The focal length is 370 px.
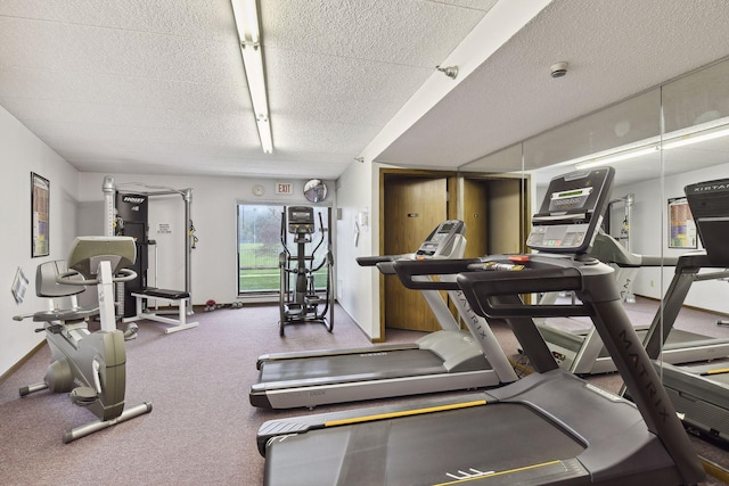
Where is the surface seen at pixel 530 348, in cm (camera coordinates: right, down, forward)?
(98, 62, 216)

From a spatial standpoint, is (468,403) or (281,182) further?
(281,182)

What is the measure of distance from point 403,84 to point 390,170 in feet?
5.47

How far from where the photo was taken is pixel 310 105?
9.86ft

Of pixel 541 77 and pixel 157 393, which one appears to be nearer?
pixel 541 77

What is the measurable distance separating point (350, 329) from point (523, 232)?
2.44 m

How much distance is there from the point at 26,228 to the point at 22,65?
74.3 inches

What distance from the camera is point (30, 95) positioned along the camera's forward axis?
2.82 metres

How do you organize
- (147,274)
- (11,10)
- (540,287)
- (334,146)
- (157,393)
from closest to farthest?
(540,287)
(11,10)
(157,393)
(334,146)
(147,274)

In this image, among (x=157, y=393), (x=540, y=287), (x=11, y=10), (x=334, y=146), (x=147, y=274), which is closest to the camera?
(x=540, y=287)

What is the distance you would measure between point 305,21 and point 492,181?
340 cm

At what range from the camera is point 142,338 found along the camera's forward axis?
4398 mm

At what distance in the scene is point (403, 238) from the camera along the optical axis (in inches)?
191

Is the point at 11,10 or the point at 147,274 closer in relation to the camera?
the point at 11,10

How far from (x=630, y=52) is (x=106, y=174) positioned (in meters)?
6.77

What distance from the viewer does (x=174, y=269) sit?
6.14 m

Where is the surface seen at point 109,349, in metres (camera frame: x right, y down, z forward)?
(-1.57, 0.66, 2.26)

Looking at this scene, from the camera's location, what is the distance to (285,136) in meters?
3.89

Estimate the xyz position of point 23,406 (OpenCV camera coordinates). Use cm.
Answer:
(-242, 117, 261)

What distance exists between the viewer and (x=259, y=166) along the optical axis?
5.51m

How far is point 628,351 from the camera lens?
1.43m

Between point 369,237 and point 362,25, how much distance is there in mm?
2648

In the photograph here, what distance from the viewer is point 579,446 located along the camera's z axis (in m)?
1.66
